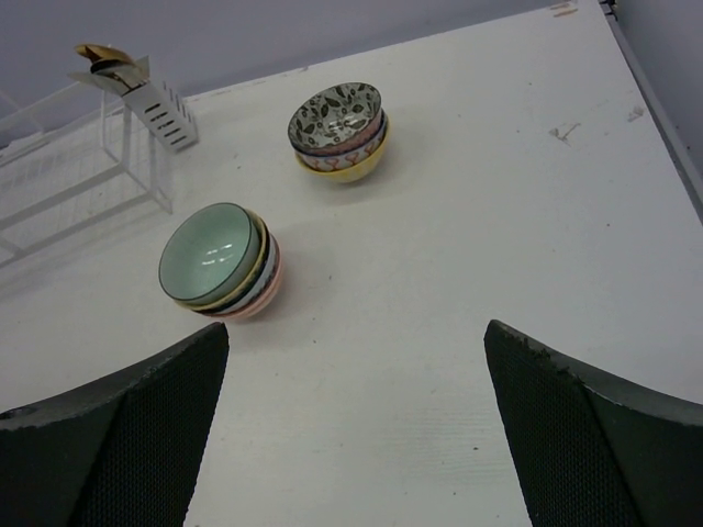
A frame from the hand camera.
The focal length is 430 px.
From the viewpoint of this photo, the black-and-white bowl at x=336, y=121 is 54.8 cm away.
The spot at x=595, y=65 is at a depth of 53.7 cm.
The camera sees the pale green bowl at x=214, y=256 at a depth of 44.9 cm.
